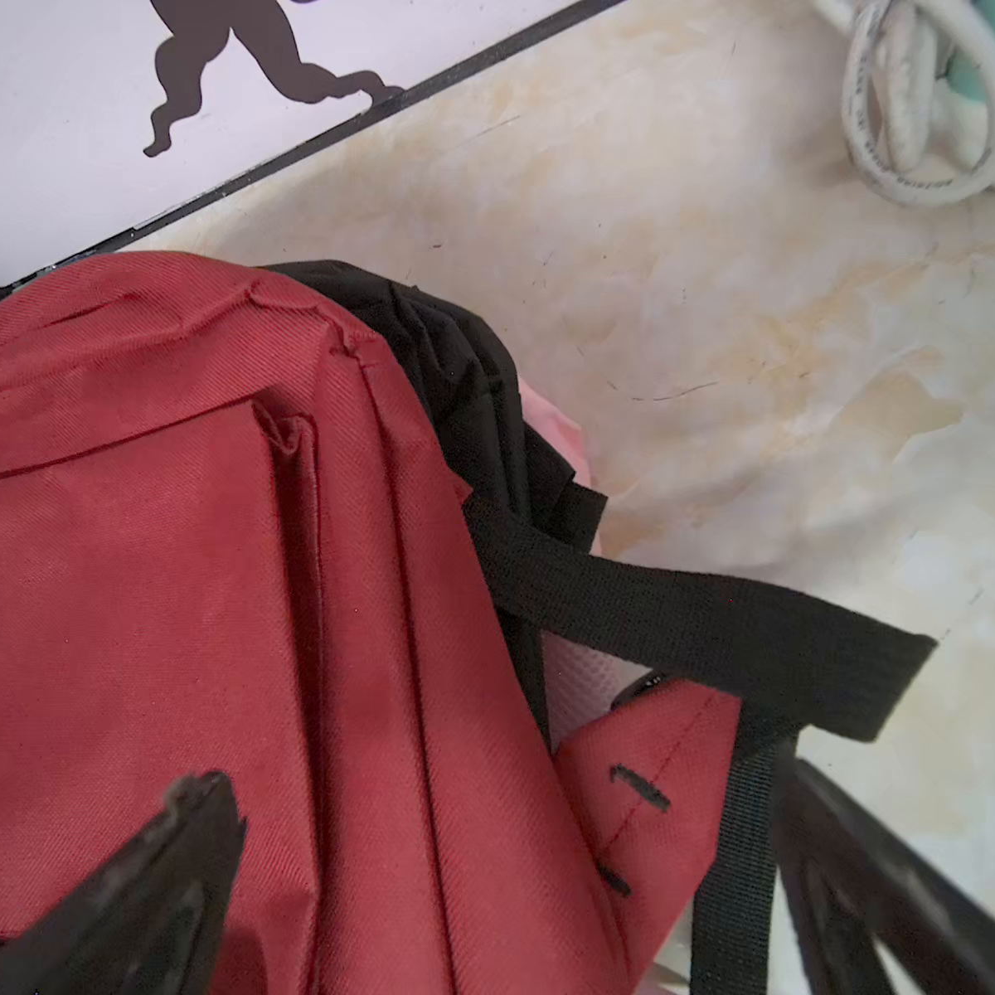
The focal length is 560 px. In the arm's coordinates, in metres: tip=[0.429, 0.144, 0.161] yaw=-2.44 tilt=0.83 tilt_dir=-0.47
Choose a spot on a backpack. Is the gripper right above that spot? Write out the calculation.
Backpack: at (197, 530)
Spot straight below the gripper: (617, 751)
Gap right in the image ≈ -0.126 m
Gap up in the image ≈ 0.059 m
Image right, in the arm's axes = (cos(yaw), sin(yaw)) = (cos(-2.44), sin(-2.44)) = (-0.764, -0.645)
Image up, in the arm's axes = (-sin(yaw), cos(yaw)) = (0.645, -0.764)
Move = gap right · image right + gap up · image up = -0.126 · (-0.764, -0.645) + 0.059 · (0.645, -0.764) = (0.134, 0.036) m
Target = tip + move = (0.429, 0.144) + (0.134, 0.036) = (0.563, 0.180) m
Length of the move = √(0.134² + 0.036²) = 0.139 m
Lined up (within 0.02 m)? 0.139 ≥ 0.02, so no
